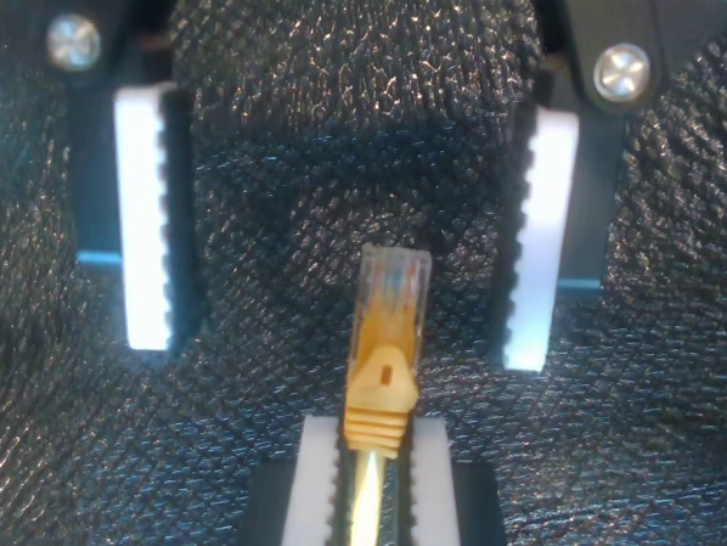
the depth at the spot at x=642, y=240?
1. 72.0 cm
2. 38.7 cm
2
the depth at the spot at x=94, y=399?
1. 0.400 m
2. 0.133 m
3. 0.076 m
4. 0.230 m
1
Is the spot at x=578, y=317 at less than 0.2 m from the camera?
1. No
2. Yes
1
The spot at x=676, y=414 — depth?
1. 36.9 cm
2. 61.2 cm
1
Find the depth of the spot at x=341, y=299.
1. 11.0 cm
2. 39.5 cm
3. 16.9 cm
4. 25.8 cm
2
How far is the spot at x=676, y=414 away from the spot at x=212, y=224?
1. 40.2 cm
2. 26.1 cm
2
